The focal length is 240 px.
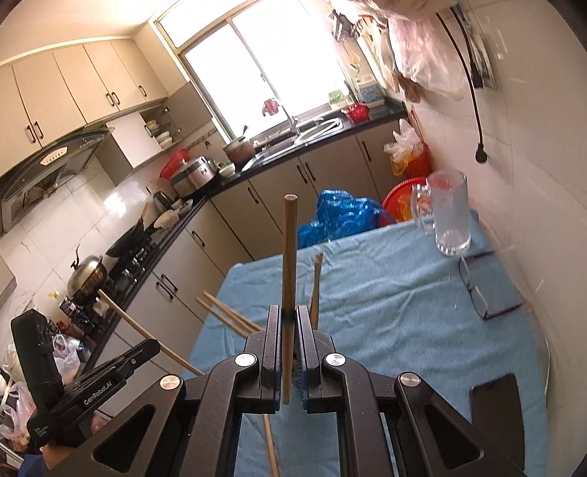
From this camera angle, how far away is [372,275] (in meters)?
0.483

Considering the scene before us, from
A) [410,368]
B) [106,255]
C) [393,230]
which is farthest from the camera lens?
[106,255]

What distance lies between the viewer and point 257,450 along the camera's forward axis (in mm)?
272

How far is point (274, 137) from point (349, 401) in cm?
202.9

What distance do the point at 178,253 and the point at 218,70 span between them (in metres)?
1.576

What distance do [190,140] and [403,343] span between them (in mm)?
2220

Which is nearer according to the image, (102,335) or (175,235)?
(102,335)

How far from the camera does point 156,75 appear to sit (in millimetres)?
1558

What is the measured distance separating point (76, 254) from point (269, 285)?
44.80 inches

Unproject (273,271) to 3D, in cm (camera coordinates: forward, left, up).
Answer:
(64.7, 5.3, -8.8)

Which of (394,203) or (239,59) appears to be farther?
(239,59)

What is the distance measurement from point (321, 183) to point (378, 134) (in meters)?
0.475

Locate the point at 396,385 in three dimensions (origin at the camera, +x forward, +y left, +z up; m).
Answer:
(0.066, -0.036, -0.049)

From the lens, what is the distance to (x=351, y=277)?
0.504m

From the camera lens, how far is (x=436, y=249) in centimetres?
44.8

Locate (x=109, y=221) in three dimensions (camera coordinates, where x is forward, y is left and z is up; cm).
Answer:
(135.9, 131.0, 13.5)

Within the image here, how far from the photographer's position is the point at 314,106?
5.712ft

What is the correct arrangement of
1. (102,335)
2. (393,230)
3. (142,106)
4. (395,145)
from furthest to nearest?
1. (142,106)
2. (395,145)
3. (102,335)
4. (393,230)

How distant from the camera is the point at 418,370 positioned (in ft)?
0.934

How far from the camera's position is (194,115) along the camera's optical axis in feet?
5.883

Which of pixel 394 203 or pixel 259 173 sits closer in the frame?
pixel 394 203

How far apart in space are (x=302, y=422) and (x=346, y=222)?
1.974 ft

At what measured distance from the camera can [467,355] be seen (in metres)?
0.258
